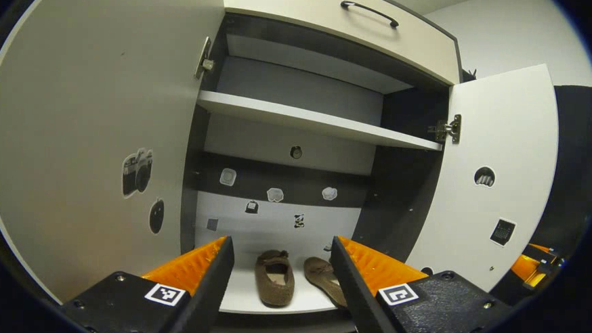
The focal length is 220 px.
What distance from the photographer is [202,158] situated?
52.2cm

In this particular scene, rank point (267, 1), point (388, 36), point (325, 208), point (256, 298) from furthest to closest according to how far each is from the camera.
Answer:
point (325, 208) > point (256, 298) > point (388, 36) > point (267, 1)

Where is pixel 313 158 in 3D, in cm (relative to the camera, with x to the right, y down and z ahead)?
(5.0, -2.6, 59.7)

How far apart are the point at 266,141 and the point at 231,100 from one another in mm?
263

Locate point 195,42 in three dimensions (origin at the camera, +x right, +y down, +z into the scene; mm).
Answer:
(-116, -160, 192)

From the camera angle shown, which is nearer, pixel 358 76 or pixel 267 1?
pixel 267 1

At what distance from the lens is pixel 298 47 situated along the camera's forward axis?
37.9 centimetres

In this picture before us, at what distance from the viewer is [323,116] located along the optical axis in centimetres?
33.4

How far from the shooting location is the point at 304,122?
38.3 cm

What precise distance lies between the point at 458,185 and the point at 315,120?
328mm

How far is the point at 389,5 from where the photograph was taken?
30.1cm

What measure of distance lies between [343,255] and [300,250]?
58.7cm

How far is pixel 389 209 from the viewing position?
541 mm

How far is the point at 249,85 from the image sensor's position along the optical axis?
0.523 meters

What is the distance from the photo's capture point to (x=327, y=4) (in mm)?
278

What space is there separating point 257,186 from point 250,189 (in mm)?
19

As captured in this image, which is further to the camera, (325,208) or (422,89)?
(325,208)

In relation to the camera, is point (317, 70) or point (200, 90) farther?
point (317, 70)

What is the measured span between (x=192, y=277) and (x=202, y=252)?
0.030m

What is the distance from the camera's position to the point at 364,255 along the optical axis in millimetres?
119

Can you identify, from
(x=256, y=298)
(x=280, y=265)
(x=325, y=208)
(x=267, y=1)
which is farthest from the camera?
(x=325, y=208)

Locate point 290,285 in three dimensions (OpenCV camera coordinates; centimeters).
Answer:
(-0.8, 30.5, 42.1)

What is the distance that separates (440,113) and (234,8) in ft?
1.620
